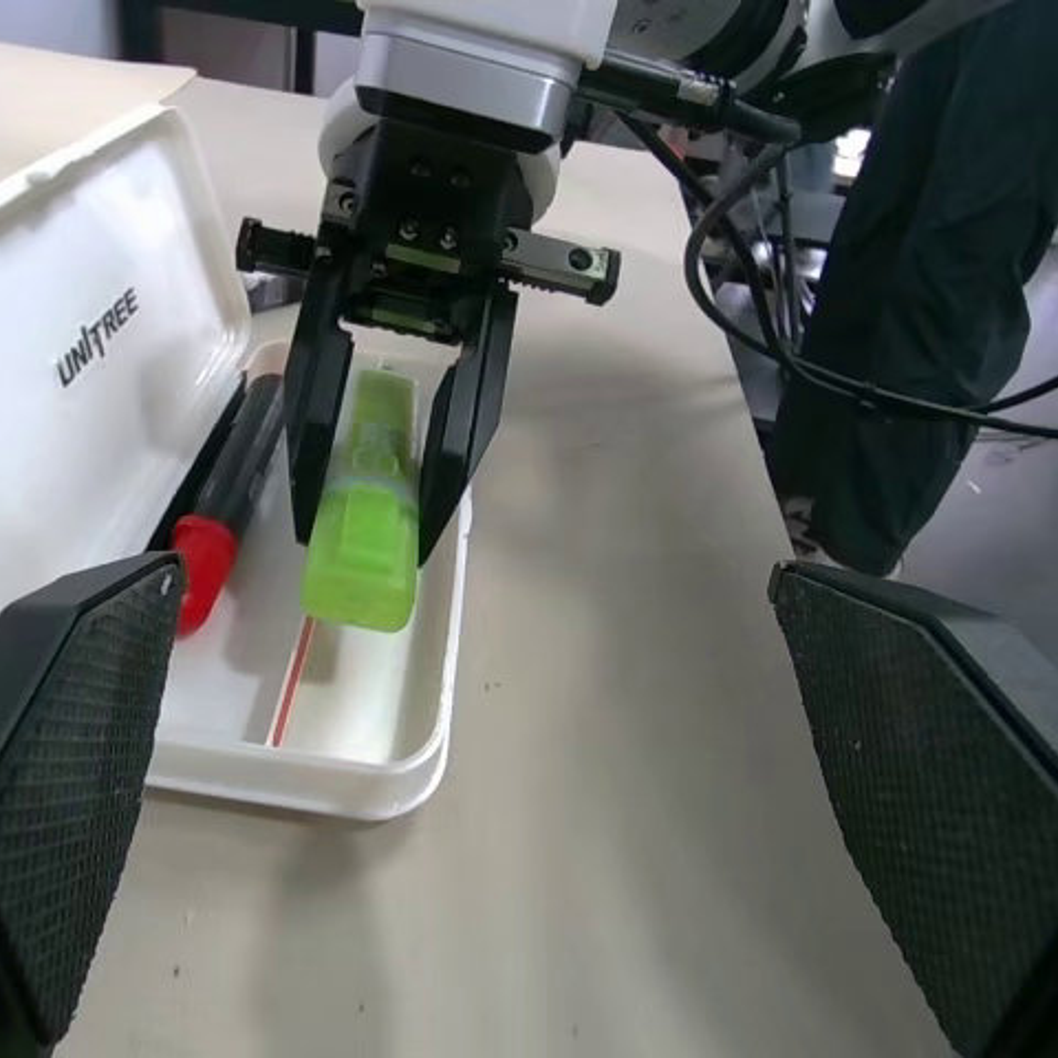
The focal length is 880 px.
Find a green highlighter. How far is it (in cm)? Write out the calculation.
Location: (362, 556)
Opposite edges: (322, 492), (416, 505)
Apparent size = sqrt((416 - 322)^2 + (505 - 492)^2) = 95 px
True size ≈ 2.2 cm
Depth = focal length * true size / apparent size = 880 * 2.2 / 95 = 20.4 cm
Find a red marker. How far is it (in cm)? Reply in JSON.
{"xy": [210, 534], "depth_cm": 21.7}
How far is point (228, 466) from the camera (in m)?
0.24
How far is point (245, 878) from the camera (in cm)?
16.3
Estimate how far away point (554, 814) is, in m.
0.18
